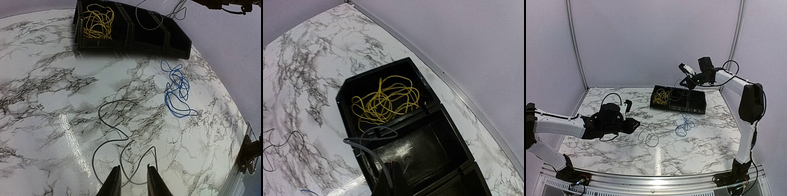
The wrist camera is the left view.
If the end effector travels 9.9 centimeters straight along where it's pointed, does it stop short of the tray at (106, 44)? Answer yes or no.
Yes
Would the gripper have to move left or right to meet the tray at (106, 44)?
left
